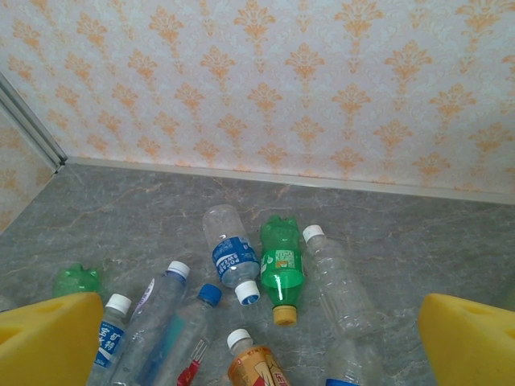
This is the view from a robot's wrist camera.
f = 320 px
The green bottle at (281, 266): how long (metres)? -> 0.157 m
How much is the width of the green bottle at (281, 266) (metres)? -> 0.058 m
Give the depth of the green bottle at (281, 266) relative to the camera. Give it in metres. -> 0.429 m
